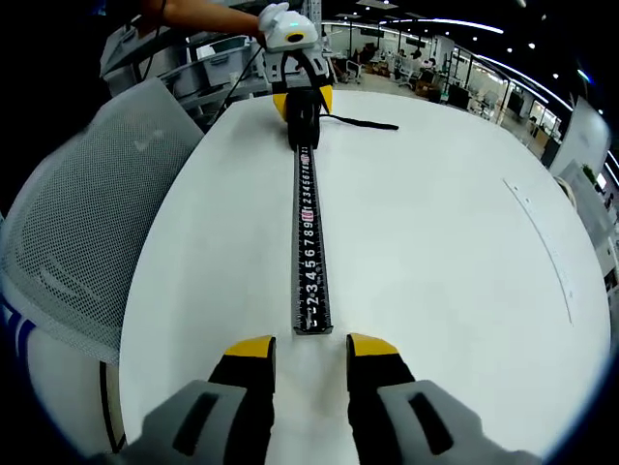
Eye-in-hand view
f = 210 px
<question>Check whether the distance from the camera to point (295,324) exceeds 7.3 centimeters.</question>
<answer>Yes</answer>
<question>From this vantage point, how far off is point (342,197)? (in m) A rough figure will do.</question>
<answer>0.21 meters</answer>
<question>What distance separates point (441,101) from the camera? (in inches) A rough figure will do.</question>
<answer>120 inches</answer>
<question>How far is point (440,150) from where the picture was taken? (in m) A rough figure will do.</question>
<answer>0.28 meters</answer>
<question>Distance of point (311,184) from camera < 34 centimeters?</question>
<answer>Yes</answer>
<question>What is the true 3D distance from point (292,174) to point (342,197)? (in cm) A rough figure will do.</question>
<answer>7 centimeters</answer>
